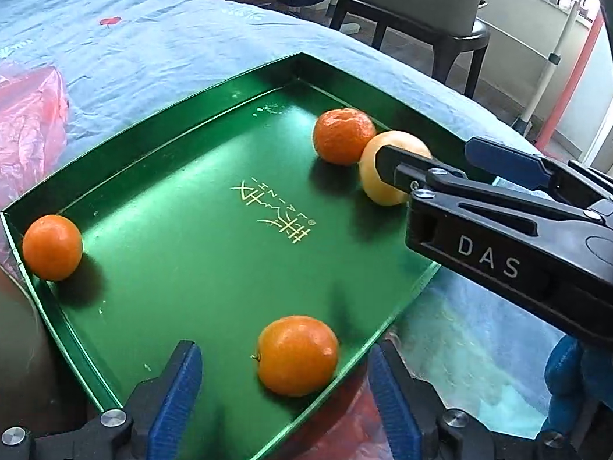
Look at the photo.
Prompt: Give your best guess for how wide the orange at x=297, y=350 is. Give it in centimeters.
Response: About 4 centimeters, judging by the image.

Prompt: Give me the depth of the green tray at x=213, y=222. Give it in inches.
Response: It's about 9 inches away.

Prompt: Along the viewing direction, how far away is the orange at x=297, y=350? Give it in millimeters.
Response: 151 millimeters from the camera.

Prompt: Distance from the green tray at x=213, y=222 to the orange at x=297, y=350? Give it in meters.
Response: 0.11 meters

